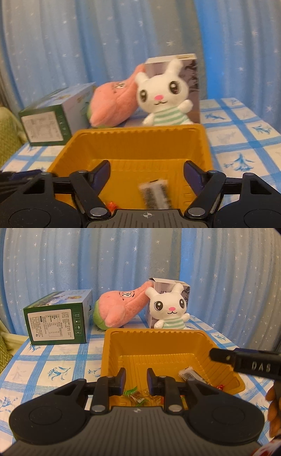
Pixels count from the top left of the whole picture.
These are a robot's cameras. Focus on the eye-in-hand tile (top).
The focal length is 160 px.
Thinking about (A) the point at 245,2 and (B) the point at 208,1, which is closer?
(A) the point at 245,2

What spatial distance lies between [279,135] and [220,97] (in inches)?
12.91

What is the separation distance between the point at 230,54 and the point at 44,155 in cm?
72.2

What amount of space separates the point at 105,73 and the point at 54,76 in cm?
35.8

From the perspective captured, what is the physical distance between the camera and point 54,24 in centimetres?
67.9

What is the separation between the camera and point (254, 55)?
1.584 feet

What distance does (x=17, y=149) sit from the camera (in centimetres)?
94.0

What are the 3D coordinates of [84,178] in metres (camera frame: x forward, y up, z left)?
(0.085, -0.035, 0.032)

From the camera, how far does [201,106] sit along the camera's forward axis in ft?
1.807

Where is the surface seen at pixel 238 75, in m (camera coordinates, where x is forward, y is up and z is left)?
(0.558, 0.155, -0.375)

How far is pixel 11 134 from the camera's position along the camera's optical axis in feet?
3.062

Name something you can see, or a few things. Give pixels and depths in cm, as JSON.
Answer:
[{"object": "orange plastic tray", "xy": [203, 148], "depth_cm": 24.2}, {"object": "dark-printed snack packet", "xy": [155, 194], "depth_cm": 23.0}]

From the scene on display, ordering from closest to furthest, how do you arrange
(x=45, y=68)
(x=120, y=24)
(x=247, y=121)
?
(x=247, y=121)
(x=120, y=24)
(x=45, y=68)

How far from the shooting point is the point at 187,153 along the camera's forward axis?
0.309m

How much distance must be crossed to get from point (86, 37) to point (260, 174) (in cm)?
84.0

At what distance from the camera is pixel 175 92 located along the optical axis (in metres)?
0.353

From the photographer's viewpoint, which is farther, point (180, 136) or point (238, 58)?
point (238, 58)

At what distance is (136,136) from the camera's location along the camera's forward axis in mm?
324
